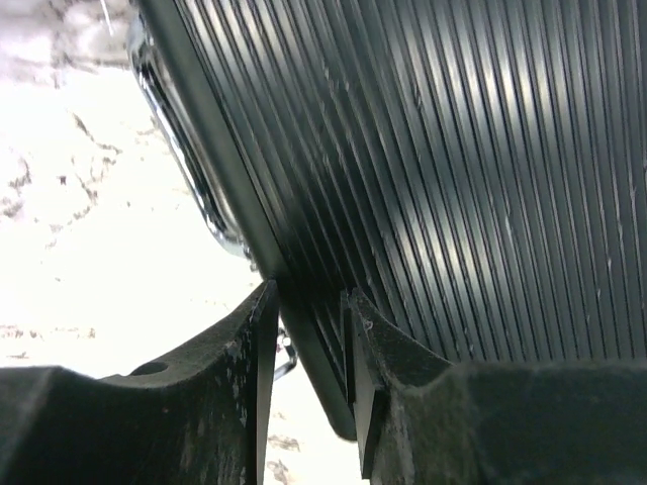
Q: How far is the spot at pixel column 487, row 71 away from the briefcase seen at column 455, row 152? Use inches. No need to be exact. Spell it out.
A: One inch.
Q: Find the real distance, not the image one, between the spot at pixel column 607, row 177 and the spot at pixel column 427, row 90. Use inches. No need to be exact. Spell it out.
A: Three inches.
Q: Which has the larger depth value, the spot at pixel column 248, row 354 or the briefcase seen at column 455, row 152?
A: The briefcase seen at column 455, row 152.
Q: how far between the spot at pixel column 404, row 237 and the spot at pixel column 248, row 354
Use inches. No need to be exact. Spell it out.
A: Three inches.
Q: camera to the spot at pixel column 558, row 160 distance pls
Use inches. No need to be exact. Spell it out.
A: Five inches.
